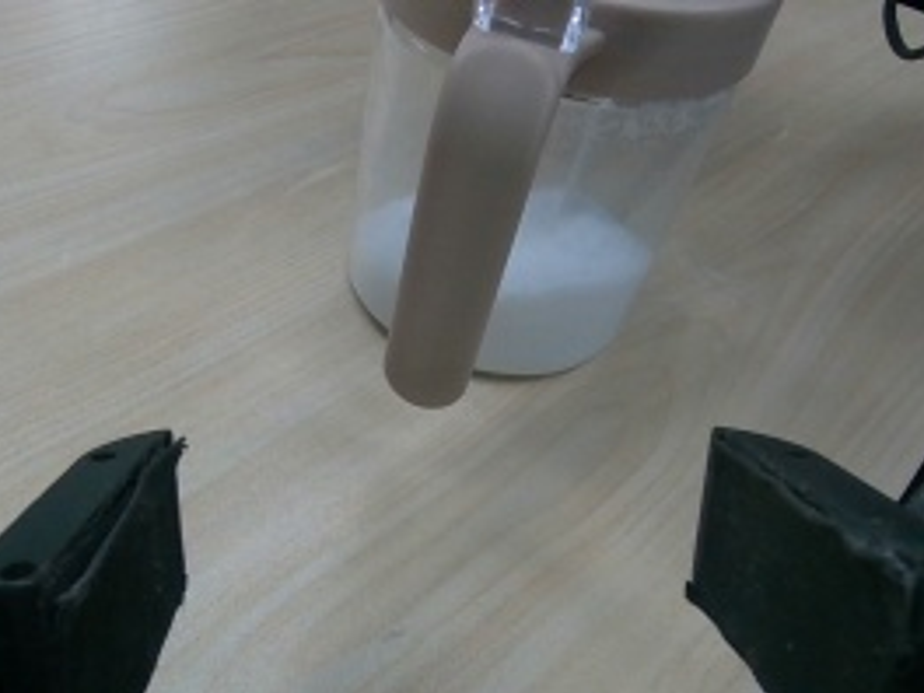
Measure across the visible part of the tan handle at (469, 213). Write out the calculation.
Actual size ≈ 1.7 cm
Endpoints: (418, 195), (513, 230)
Apparent size = sqrt((513 - 418)^2 + (230 - 195)^2) = 101 px
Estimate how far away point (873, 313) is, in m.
0.239
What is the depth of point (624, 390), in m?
0.202
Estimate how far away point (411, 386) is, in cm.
15.6
